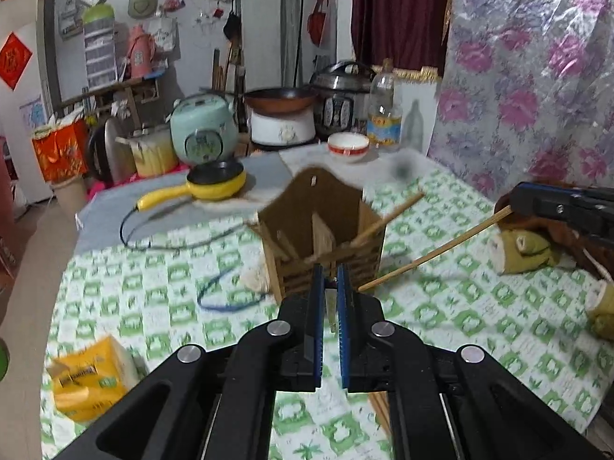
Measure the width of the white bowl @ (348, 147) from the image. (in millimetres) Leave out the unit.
115
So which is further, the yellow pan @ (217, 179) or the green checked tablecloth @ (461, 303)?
yellow pan
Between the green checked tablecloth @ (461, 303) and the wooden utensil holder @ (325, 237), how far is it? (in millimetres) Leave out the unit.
243
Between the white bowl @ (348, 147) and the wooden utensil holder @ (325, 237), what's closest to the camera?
wooden utensil holder
